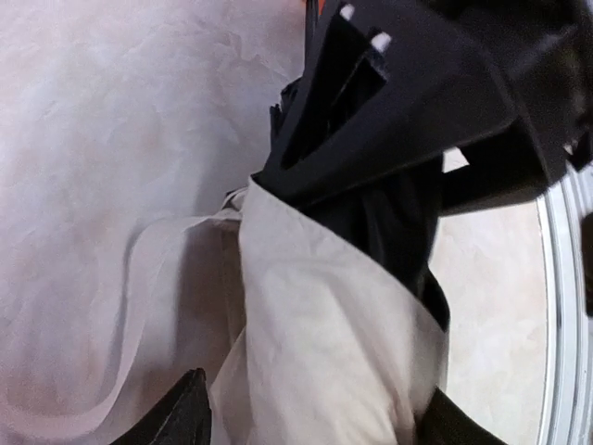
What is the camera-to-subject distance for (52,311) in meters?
0.110

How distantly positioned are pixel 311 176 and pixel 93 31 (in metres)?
0.185

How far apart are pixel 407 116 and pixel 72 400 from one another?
156 millimetres

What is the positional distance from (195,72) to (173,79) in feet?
0.040

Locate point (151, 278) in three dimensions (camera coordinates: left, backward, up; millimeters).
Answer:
(60, -125, -23)

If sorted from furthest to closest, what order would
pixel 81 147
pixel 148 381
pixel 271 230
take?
pixel 81 147, pixel 148 381, pixel 271 230

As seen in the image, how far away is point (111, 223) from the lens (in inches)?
5.00

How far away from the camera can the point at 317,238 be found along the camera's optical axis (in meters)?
0.082

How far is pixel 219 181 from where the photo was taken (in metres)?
0.143

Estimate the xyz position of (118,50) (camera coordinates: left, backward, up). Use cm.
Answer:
(10.4, -15.3, 10.0)

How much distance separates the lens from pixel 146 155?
0.139m

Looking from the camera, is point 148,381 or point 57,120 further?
point 57,120

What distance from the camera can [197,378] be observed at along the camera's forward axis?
82 millimetres

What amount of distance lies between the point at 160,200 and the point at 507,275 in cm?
18.8

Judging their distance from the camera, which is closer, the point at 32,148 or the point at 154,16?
the point at 32,148

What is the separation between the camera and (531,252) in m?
0.172

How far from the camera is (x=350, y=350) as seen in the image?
7.1 centimetres

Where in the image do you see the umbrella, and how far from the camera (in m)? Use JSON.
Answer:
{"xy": [324, 344], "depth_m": 0.072}
